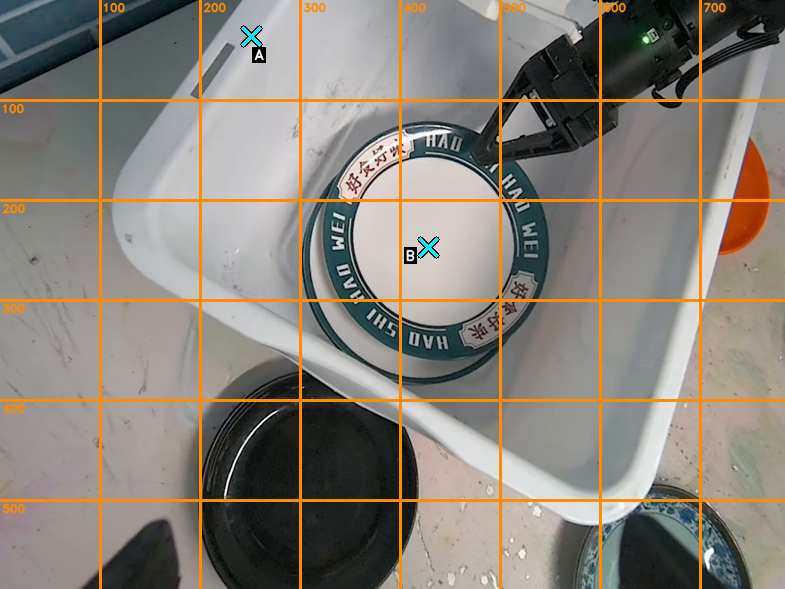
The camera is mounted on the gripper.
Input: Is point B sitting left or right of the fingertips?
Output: From what I can see, right.
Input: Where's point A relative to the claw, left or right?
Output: Left!
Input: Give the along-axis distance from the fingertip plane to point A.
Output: Around 25.2 cm forward.
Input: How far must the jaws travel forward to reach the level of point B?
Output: 31.4 cm.
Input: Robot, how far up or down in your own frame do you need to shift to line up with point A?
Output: 5.0 cm up.
